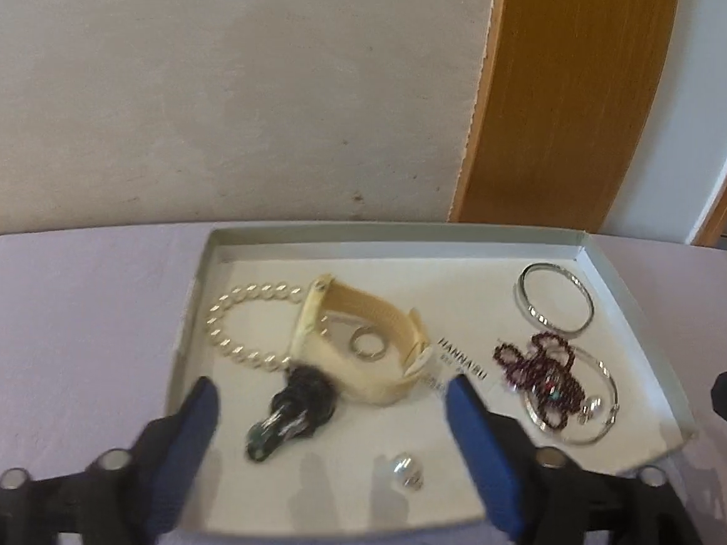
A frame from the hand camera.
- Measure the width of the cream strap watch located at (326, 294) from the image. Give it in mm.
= 65
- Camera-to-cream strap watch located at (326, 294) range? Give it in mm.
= 200
